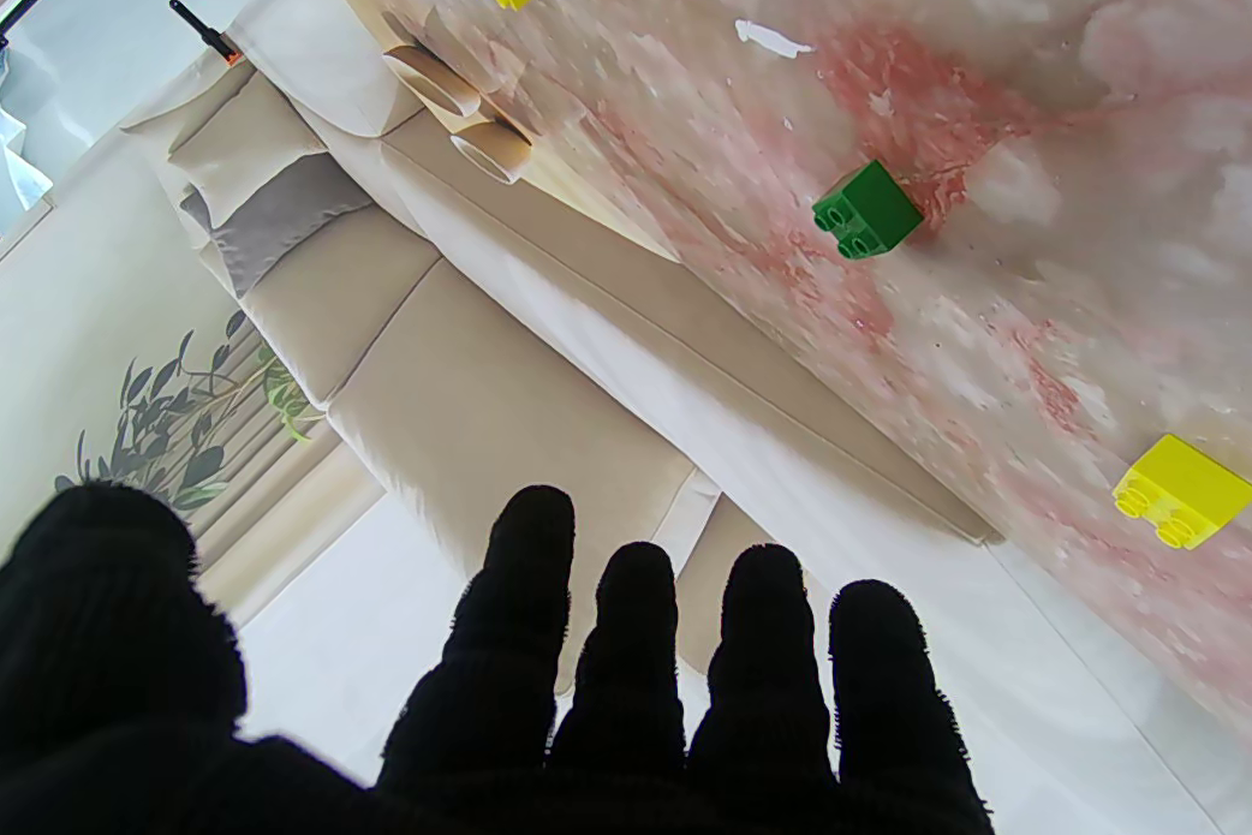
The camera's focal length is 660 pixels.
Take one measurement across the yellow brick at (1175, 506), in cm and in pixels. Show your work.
Physical size ≈ 3.6 cm
Edges: (1155, 534), (1211, 458)
Size in the image = √((1211 − 1155)² + (534 − 458)²) = 94 px
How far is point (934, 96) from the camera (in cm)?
20.2
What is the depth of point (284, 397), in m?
0.697
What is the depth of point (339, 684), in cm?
60.6
